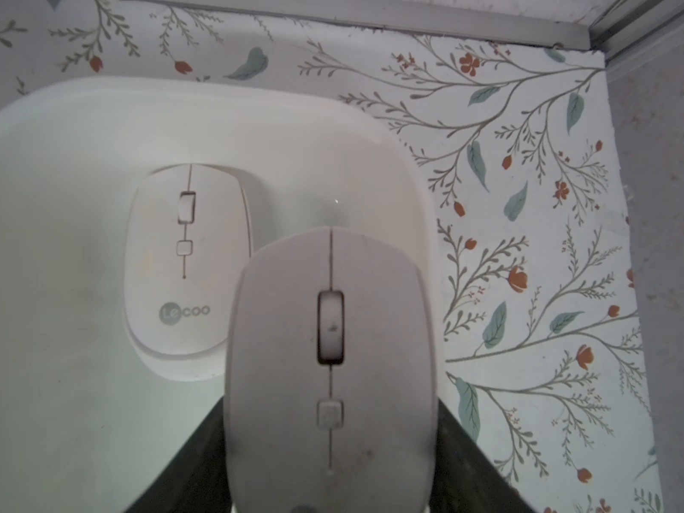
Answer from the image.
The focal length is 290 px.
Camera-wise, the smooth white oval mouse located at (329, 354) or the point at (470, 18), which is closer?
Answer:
smooth white oval mouse located at (329, 354)
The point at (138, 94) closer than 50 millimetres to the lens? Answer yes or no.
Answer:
No.
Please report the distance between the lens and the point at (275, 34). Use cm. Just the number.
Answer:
17.4
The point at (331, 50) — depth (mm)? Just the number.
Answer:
182
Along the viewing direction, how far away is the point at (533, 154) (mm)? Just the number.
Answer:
218
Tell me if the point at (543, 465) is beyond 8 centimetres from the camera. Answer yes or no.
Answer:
Yes.
